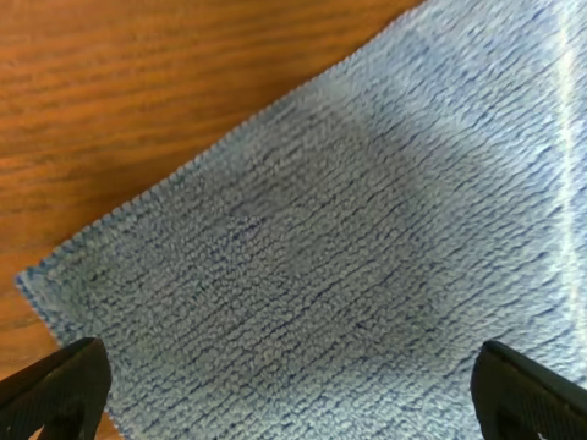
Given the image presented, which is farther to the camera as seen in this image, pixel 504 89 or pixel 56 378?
pixel 504 89

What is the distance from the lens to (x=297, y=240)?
12.7 centimetres

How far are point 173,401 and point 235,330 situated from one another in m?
0.027

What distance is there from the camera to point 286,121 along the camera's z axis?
0.130 m

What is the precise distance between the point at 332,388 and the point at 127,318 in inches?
2.58

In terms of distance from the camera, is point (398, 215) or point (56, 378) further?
point (398, 215)

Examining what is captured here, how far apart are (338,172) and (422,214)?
32mm

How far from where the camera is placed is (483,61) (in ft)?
0.464

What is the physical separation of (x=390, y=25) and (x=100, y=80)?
99mm

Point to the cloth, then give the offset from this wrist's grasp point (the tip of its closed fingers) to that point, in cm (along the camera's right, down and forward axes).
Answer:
(358, 245), offset (2.3, -2.6, 3.4)

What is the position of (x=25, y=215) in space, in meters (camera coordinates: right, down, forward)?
(-0.081, -0.001, 0.117)

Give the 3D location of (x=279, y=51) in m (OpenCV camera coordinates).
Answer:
(-0.005, -0.056, 0.133)

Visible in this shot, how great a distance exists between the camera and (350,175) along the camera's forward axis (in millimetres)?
131

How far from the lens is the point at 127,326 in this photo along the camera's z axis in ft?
0.385

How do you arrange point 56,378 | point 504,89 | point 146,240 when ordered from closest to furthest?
1. point 56,378
2. point 146,240
3. point 504,89

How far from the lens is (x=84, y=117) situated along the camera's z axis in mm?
123

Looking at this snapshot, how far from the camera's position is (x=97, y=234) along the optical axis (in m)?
0.119

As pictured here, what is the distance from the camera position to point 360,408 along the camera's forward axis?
12.3 cm
